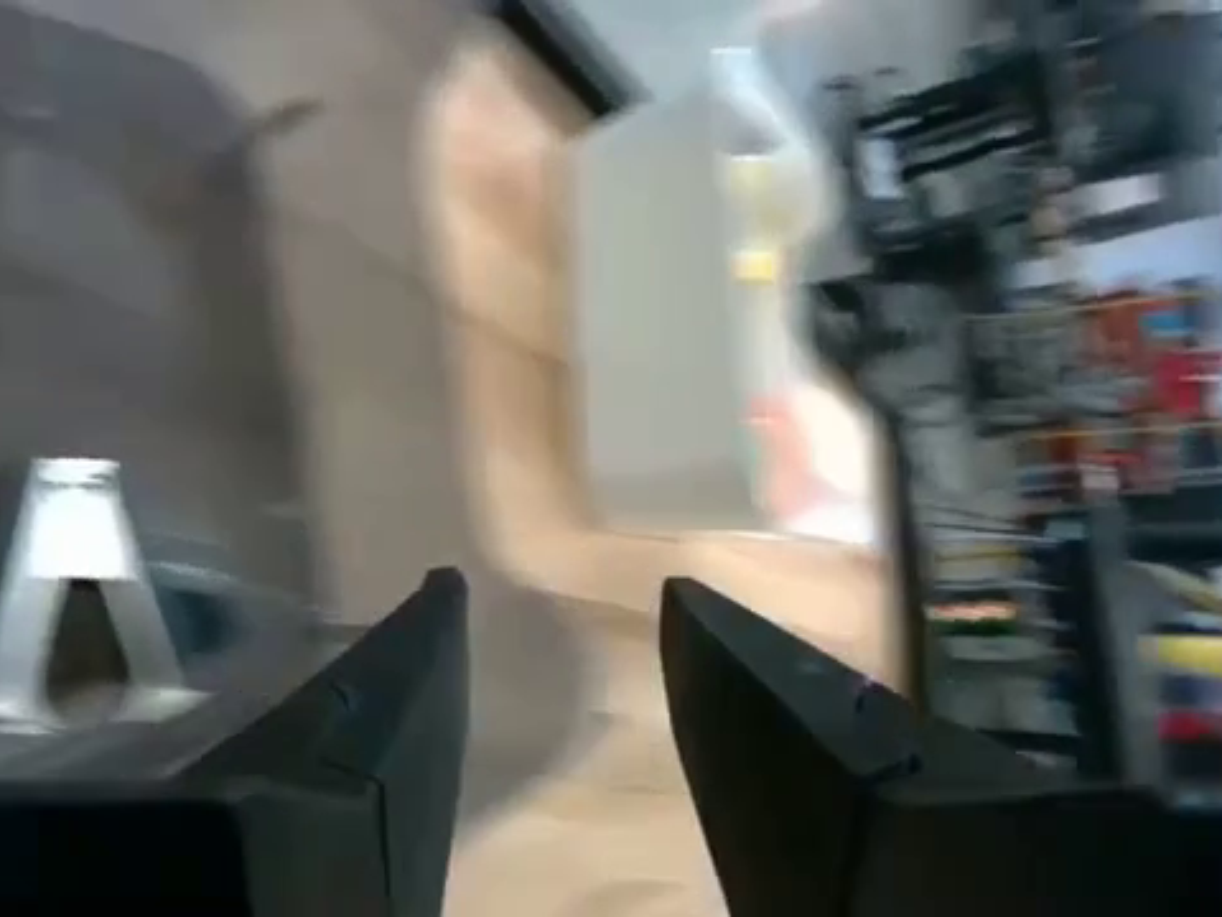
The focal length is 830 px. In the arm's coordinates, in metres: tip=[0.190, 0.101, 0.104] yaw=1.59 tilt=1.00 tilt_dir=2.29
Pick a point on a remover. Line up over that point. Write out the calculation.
Remover: pixel (57, 599)
Going straight down, the gripper lands at: (143, 627)
Error right in the image ≈ -0.023 m
Error up in the image ≈ 0.004 m
Image right, in the arm's axes = (cos(yaw), sin(yaw)) = (cos(1.59), sin(1.59)) = (-0.019, 1.000)
Image up, in the arm's axes = (-sin(yaw), cos(yaw)) = (-1.000, -0.019)
Move = error right × image right + error up × image up = -0.023 × (-0.019, 1.000) + 0.004 × (-1.000, -0.019) = (-0.004, -0.023) m
Goal = tip + move = (0.190, 0.101) + (-0.004, -0.023) = (0.186, 0.078) m
Distance to move = √((-0.004)² + (-0.023)²) = 0.023 m
Lined up already (within 0.02 m)? 0.023 ≥ 0.02, so no
